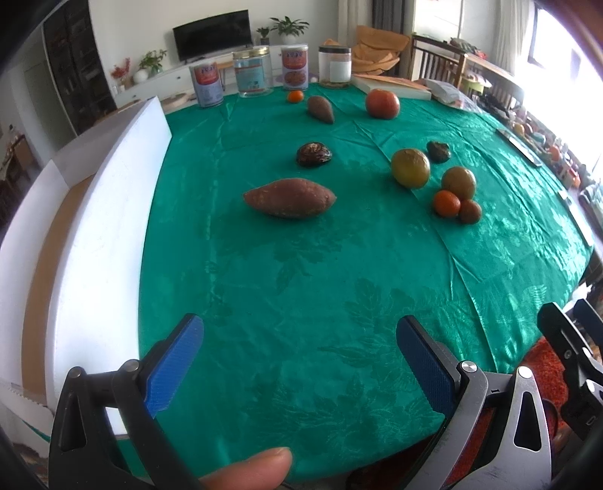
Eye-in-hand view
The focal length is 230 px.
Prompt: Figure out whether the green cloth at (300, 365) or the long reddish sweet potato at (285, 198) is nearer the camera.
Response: the green cloth

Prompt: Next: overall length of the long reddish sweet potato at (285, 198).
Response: 9.3 centimetres

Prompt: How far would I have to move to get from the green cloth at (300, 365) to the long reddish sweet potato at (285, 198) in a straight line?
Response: 14.7 centimetres

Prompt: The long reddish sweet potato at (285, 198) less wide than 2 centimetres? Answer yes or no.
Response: no

